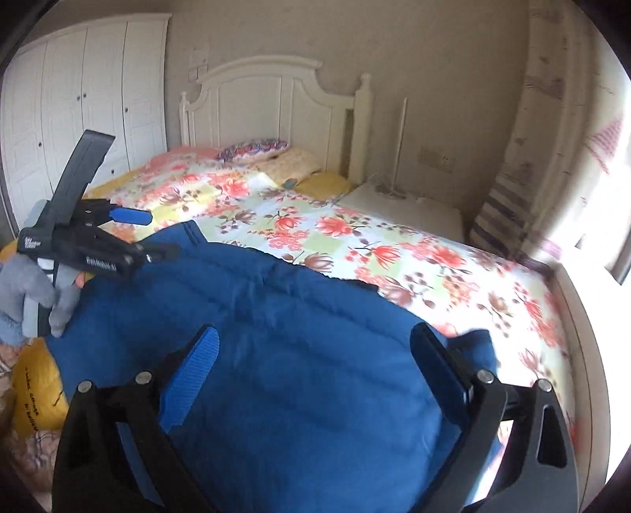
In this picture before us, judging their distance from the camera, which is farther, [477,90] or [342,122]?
[342,122]

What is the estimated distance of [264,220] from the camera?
0.48m

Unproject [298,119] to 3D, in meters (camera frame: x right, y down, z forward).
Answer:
(-0.087, -0.766, 1.165)

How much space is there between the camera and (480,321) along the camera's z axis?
289mm

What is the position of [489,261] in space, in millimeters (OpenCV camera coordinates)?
(368, 3, 416)

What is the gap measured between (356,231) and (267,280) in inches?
10.31

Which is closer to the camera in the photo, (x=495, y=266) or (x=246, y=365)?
(x=246, y=365)

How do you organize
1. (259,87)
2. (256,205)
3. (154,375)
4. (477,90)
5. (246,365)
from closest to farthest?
1. (154,375)
2. (246,365)
3. (256,205)
4. (477,90)
5. (259,87)

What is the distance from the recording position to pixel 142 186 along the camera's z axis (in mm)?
511

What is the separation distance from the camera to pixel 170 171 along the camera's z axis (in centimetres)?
57.8

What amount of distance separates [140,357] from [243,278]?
0.451 ft

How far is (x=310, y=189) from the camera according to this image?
1.05m

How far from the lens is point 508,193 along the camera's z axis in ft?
2.06

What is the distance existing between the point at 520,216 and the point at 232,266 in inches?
34.48

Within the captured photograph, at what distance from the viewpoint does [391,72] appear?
33.09 inches

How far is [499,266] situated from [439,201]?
755 millimetres

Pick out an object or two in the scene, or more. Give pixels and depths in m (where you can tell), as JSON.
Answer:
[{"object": "white panelled wooden headboard", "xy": [276, 103], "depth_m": 1.169}, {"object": "beige wall", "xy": [434, 59]}]

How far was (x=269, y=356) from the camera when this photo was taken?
17.7 cm
